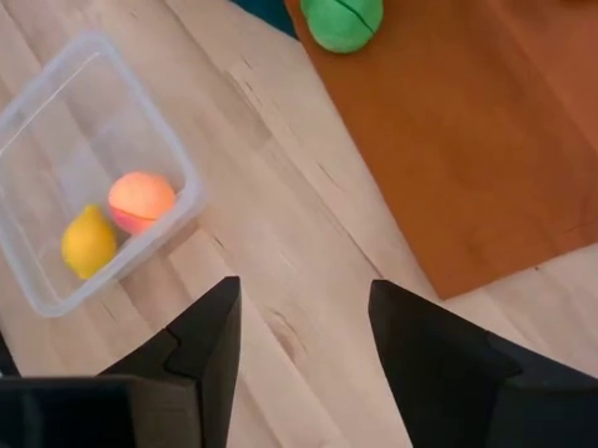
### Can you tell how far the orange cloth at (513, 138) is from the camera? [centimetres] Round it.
It's 28 centimetres away.

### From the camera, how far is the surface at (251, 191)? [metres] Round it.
I'd say 0.32 metres.

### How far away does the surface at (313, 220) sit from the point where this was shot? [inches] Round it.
It's roughly 12 inches from the lens.

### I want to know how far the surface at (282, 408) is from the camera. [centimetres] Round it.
I'd estimate 31 centimetres.

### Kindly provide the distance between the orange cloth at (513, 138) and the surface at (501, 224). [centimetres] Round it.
6 centimetres

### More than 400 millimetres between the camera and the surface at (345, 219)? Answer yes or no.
no

